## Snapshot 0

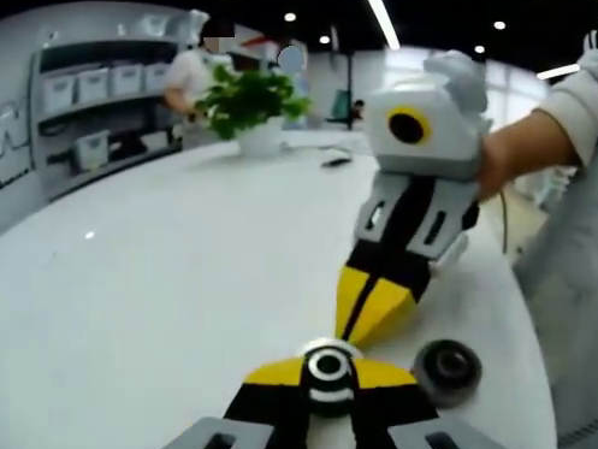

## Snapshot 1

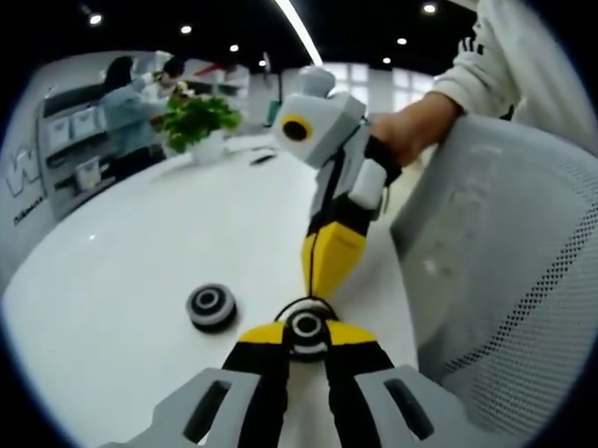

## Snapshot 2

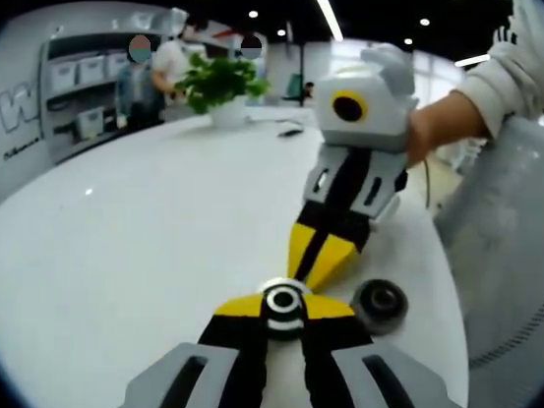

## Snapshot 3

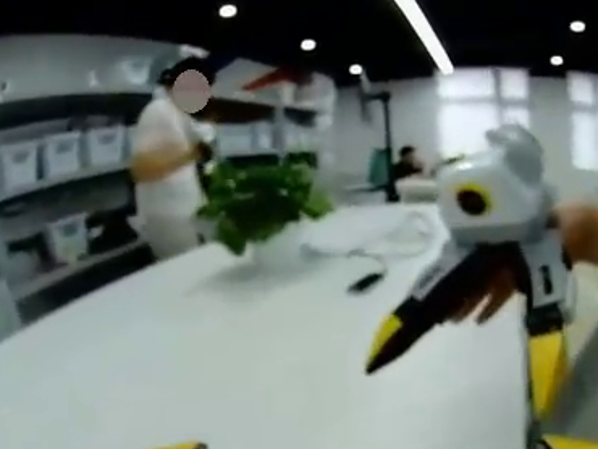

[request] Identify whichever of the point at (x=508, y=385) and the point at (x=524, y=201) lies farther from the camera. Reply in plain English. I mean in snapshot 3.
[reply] When the point at (x=508, y=385) and the point at (x=524, y=201) are compared by camera distance, the farther is the point at (x=508, y=385).
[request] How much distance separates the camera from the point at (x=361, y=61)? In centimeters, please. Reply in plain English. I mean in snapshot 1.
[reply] By my estimate, the point at (x=361, y=61) is 367.4 cm from the camera.
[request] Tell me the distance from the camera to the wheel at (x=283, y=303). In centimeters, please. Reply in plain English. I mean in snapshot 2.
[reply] Along the camera's viewing axis, the wheel at (x=283, y=303) is 11.7 cm out.
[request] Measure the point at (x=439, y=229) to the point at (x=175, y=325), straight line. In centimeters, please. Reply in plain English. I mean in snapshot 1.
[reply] As the crow flies, the point at (x=439, y=229) to the point at (x=175, y=325) is 28.5 cm.
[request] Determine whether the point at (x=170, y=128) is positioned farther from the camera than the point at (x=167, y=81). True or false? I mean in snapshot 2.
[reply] False
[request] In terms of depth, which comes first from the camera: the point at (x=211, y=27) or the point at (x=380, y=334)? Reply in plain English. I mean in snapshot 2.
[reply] Of the point at (x=211, y=27) and the point at (x=380, y=334), the camera is closer to the point at (x=380, y=334).
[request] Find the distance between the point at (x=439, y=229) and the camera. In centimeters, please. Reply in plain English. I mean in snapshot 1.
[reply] The distance from the camera to the point at (x=439, y=229) is 18.7 cm.
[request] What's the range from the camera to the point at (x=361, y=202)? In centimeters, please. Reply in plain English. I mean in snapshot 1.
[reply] The point at (x=361, y=202) has a depth from the camera of 12.4 cm.
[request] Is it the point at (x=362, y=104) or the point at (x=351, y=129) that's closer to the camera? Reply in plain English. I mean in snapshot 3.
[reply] Comparing the point at (x=362, y=104) and the point at (x=351, y=129), the smaller distance from the camera belongs to the point at (x=362, y=104).
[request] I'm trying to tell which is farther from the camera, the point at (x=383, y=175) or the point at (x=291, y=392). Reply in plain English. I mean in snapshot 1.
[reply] Of the point at (x=383, y=175) and the point at (x=291, y=392), the more distant from the viewpoint is the point at (x=383, y=175).
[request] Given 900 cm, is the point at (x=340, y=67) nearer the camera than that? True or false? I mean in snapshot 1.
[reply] True
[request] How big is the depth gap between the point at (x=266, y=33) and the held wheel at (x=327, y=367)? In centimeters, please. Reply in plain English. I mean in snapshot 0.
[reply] From the camera, the point at (x=266, y=33) is more distant than the held wheel at (x=327, y=367) by 336.3 cm.
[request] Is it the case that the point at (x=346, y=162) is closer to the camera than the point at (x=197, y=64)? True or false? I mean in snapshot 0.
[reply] True
